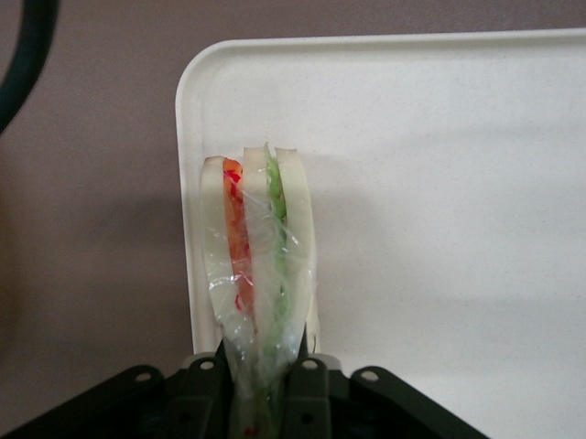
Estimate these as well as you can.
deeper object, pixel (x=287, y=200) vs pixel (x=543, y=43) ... pixel (x=543, y=43)
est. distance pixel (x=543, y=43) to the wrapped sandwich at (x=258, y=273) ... 17.8 cm
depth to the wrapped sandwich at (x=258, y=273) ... 13.6 cm
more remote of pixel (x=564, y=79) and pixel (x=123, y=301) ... pixel (x=123, y=301)
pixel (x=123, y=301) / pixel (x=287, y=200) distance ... 15.6 cm
